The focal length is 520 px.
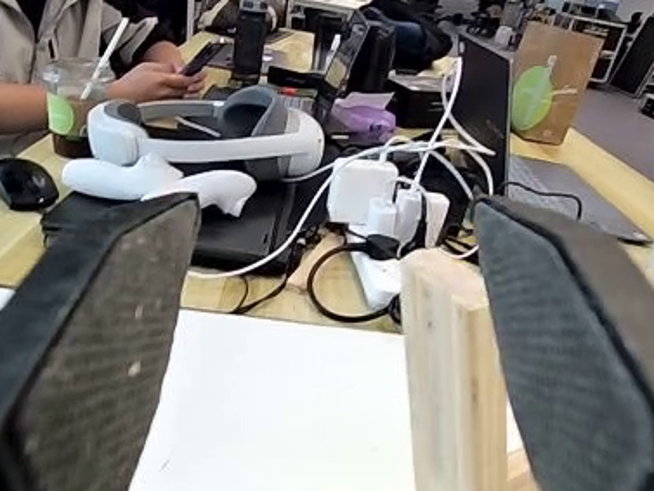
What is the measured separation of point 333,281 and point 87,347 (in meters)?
0.53

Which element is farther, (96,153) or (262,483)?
(96,153)

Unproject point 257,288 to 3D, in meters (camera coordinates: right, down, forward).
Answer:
(-0.073, 0.044, 0.559)

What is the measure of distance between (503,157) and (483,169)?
36 millimetres

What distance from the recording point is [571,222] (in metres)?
0.07

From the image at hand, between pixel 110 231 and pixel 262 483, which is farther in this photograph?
pixel 262 483

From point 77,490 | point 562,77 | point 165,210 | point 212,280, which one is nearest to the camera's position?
point 77,490

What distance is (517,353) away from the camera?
82 mm

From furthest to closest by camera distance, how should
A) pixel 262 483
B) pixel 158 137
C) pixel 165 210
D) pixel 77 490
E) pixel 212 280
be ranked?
pixel 158 137, pixel 212 280, pixel 262 483, pixel 165 210, pixel 77 490

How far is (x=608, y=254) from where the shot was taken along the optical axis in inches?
2.70

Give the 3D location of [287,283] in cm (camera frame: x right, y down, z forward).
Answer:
(-4.3, 4.0, 57.3)

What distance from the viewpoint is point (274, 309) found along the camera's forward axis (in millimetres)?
537

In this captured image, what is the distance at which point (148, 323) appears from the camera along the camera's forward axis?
8.2cm

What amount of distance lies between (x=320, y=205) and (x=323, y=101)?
1.623ft

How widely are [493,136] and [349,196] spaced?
291 millimetres

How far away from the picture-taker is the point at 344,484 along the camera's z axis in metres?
0.37

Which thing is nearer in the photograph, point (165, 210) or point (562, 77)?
point (165, 210)

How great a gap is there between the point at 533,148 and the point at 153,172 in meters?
0.98

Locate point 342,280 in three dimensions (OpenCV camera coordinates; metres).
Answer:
(0.017, 0.038, 0.595)

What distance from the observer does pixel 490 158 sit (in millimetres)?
778

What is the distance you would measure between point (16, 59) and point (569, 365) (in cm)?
105.8

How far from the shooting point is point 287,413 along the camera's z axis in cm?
41.8

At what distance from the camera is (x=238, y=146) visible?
25.29 inches
